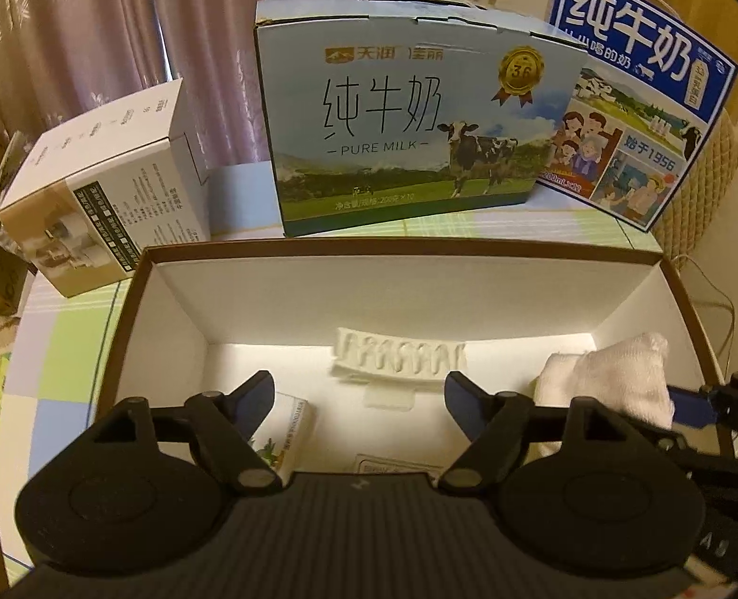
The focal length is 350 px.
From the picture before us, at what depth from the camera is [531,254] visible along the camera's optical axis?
18.7 cm

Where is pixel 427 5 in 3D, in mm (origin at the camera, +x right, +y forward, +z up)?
(47, 199, 226)

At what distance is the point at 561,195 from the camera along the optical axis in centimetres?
39.1

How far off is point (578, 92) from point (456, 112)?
175mm

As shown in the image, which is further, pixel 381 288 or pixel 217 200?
pixel 217 200

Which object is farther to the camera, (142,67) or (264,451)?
(142,67)

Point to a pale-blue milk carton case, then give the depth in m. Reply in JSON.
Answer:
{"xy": [413, 133], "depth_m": 0.260}

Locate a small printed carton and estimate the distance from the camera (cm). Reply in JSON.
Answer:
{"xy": [292, 427], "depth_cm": 20.9}

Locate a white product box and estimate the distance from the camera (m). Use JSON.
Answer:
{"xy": [109, 199], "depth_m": 0.213}

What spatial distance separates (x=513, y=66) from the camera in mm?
217

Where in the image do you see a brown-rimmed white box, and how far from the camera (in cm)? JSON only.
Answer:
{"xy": [398, 249], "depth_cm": 18.0}

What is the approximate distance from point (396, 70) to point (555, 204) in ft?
0.905

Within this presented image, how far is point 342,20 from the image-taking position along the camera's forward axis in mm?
169

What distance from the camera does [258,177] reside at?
36.9 centimetres

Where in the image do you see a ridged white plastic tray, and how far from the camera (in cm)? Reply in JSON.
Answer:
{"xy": [398, 360], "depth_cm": 21.9}

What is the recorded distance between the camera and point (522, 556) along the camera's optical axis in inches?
1.57

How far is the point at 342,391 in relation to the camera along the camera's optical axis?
24.9 cm

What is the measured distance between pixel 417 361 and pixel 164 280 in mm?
164

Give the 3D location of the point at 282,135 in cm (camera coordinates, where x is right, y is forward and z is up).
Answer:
(-6.3, 23.2, 12.0)

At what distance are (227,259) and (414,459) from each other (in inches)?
6.96

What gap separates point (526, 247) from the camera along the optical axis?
0.184 m

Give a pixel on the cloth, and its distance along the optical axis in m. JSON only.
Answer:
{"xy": [611, 379], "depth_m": 0.138}

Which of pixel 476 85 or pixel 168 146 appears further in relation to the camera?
pixel 476 85
